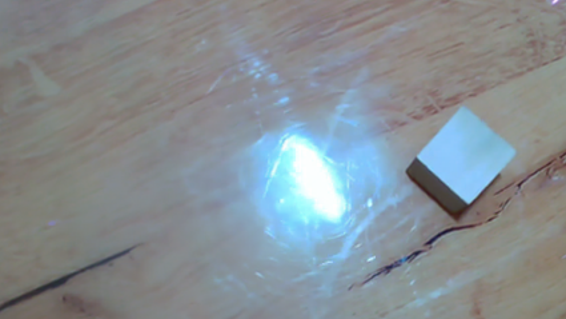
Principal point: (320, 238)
Camera-frame coordinates of the bright glare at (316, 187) (x right, y down, z forward), in inches? Answer: (-0.1, -0.9, 11.0)
